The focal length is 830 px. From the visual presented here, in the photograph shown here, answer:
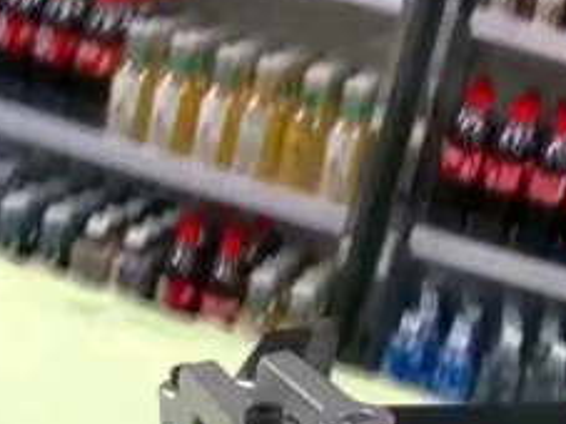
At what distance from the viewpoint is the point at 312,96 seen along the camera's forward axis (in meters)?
1.15

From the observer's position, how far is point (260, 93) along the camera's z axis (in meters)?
1.15

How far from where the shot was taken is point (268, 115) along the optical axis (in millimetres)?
1135

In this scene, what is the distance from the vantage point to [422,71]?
3.715 feet

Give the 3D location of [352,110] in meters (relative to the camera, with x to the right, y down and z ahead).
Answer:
(0.095, -0.136, 1.125)

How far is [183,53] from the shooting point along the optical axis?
3.766 ft

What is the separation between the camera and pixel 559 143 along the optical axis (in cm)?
105.9

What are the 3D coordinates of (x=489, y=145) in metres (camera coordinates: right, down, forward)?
(0.281, -0.089, 1.105)

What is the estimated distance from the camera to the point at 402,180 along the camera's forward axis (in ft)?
3.71

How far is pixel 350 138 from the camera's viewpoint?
1118mm

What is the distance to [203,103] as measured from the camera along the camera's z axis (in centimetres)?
114.8
